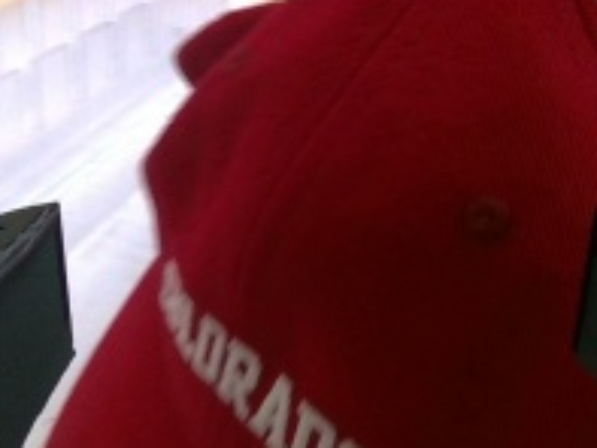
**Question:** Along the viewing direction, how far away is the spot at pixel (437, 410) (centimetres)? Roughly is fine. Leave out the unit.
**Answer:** 14

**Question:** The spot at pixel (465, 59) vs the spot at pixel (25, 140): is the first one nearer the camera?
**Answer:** Yes.

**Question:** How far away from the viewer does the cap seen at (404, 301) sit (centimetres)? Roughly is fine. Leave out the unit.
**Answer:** 13

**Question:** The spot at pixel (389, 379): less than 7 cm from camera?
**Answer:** No.

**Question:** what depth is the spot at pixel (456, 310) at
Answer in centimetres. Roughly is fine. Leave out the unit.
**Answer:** 13

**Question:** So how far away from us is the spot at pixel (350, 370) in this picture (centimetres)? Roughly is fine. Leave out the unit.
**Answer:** 14

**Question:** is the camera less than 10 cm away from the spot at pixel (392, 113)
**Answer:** No.

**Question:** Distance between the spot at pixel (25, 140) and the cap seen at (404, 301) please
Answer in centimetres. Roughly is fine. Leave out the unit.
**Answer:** 28

